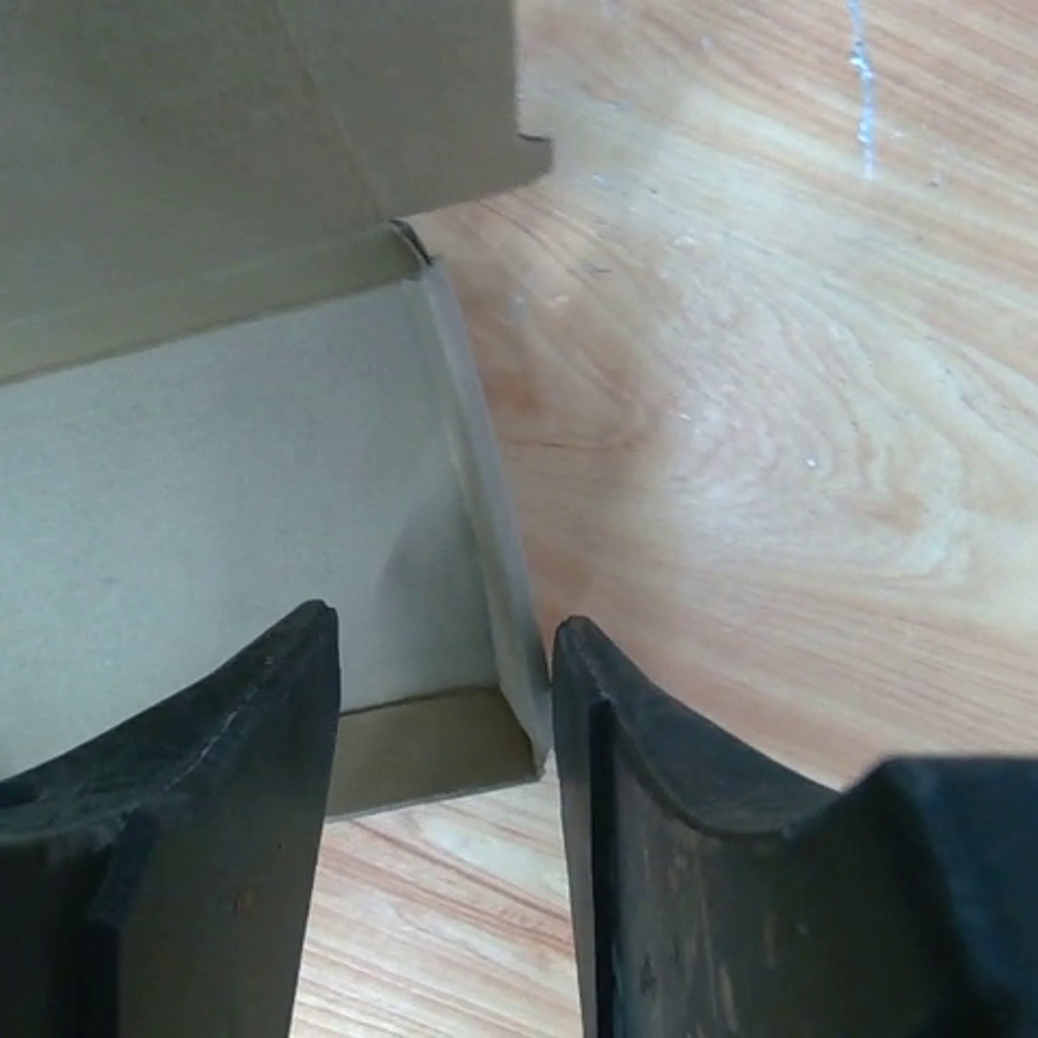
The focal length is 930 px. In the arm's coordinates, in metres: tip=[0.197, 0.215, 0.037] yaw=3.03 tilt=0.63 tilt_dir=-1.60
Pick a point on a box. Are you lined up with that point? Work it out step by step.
Box: pixel (27, 373)
Going straight down, the gripper lands at: (455, 582)
Error right in the image ≈ -0.075 m
Error up in the image ≈ 0.039 m
Image right, in the arm's axes = (cos(yaw), sin(yaw)) = (cos(3.03), sin(3.03)) = (-0.994, 0.111)
Image up, in the arm's axes = (-sin(yaw), cos(yaw)) = (-0.111, -0.994)
Move = error right × image right + error up × image up = -0.075 × (-0.994, 0.111) + 0.039 × (-0.111, -0.994) = (0.070, -0.047) m
New position = tip + move = (0.197, 0.215) + (0.070, -0.047) = (0.267, 0.168) m
Length of the move = √(0.070² + (-0.047)²) = 0.084 m
Lined up (within 0.02 m)? 0.084 ≥ 0.02, so no
